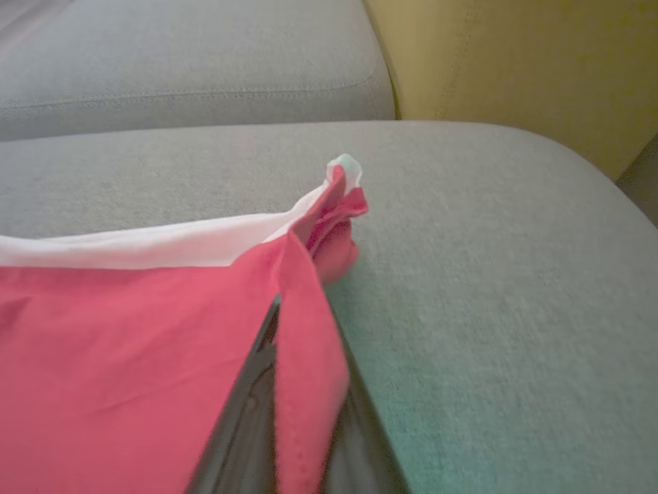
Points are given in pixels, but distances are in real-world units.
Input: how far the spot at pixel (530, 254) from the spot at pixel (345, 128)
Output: 17.5 cm
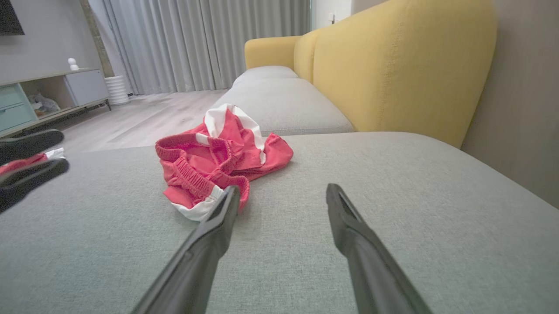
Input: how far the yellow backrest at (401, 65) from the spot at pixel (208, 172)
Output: 56.0 cm
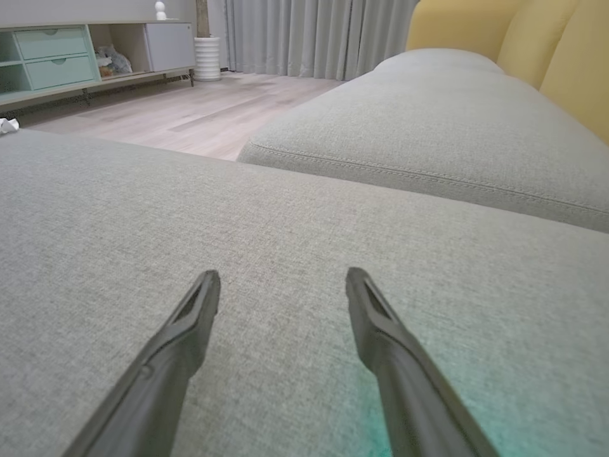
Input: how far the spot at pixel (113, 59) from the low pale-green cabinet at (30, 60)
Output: 69.3 cm
